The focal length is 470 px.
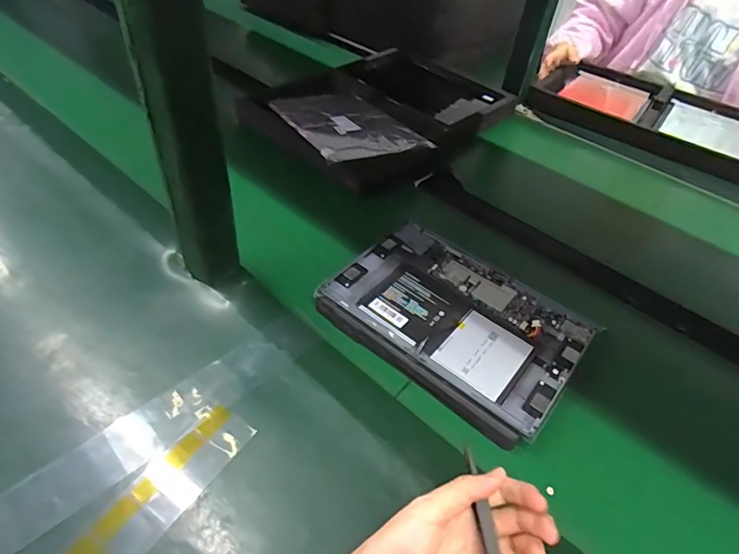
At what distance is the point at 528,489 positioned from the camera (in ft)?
1.048

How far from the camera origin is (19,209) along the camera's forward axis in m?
0.604

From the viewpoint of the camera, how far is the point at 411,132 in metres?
0.702

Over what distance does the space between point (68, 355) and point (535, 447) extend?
45.3cm

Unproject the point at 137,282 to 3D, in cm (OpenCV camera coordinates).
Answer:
(-26.3, 0.6, 52.9)

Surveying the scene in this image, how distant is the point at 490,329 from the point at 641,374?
0.907 metres

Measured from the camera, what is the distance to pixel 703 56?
3.300 ft

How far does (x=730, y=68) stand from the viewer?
0.982 meters

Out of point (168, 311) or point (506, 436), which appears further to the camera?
point (168, 311)

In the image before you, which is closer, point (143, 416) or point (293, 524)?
point (293, 524)

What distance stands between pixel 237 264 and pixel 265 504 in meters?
0.250

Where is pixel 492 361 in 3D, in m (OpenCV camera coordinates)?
(0.121, 0.083, 0.460)

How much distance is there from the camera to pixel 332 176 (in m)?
0.679

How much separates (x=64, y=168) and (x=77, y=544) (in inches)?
19.70

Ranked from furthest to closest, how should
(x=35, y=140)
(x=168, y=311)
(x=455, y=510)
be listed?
(x=35, y=140) → (x=168, y=311) → (x=455, y=510)

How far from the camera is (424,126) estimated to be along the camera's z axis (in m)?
0.716

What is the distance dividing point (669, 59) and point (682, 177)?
0.357 m

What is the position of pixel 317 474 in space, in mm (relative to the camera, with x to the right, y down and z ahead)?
(-43, 165, 392)

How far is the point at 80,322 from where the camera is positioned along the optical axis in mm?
492

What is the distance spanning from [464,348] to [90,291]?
42.5cm

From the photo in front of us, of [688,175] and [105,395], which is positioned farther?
[688,175]

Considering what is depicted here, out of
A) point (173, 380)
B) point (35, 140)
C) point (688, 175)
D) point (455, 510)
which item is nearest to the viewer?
point (455, 510)

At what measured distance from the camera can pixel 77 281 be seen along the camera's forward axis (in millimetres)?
549
